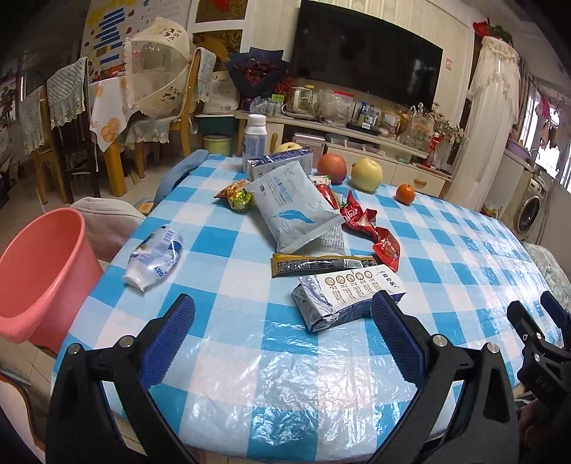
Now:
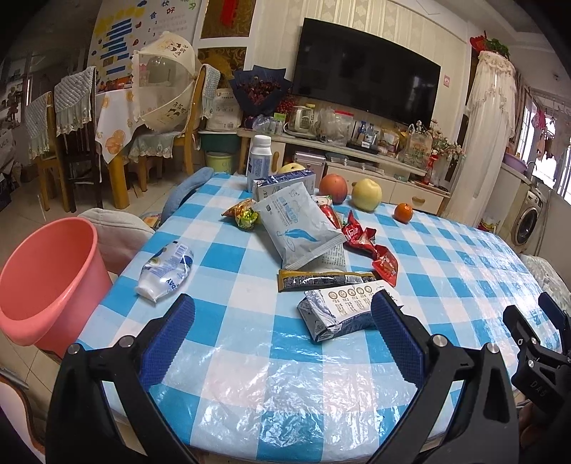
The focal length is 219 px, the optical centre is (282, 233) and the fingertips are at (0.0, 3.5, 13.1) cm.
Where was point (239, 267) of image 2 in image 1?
[231, 251]
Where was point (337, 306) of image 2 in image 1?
[335, 293]
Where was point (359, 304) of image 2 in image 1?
[359, 291]
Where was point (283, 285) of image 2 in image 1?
[277, 270]
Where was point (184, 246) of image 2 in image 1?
[172, 231]
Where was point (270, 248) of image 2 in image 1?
[264, 230]
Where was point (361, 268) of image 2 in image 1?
[361, 251]
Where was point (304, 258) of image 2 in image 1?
[299, 241]
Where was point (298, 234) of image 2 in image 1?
[292, 215]
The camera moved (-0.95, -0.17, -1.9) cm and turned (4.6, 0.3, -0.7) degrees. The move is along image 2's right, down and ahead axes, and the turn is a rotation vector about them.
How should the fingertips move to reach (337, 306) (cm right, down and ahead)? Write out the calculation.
Match in image 1: (335, 293)
Lens distortion: small
Without the rotation = (335, 293) rotated by (-4.6, -0.3, 0.7) degrees = (334, 313)
Shift in y = 313 − 306 = 7 px, too small to triangulate
Depth by eye ≈ 23.1 cm
Right of the camera ≈ 6.2 cm
Down from the camera ≈ 8.2 cm
Offset = (right, down, depth) − fingertips = (6.2, 8.2, 23.1) − (0.0, 3.5, 13.1) = (6.2, 4.7, 10.0) cm
Between the fingers? no
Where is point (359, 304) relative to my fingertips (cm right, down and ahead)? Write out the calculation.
Match in image 1: (359, 291)
Lens distortion: small
Without the rotation = (359, 291) rotated by (-4.6, -0.3, 0.7) degrees = (359, 311)
Shift in y = 311 − 304 = 7 px, too small to triangulate
Depth by eye ≈ 23.9 cm
Right of the camera ≈ 9.2 cm
Down from the camera ≈ 8.5 cm
Offset = (right, down, depth) − fingertips = (9.2, 8.5, 23.9) − (0.0, 3.5, 13.1) = (9.2, 5.0, 10.8) cm
Between the fingers? no
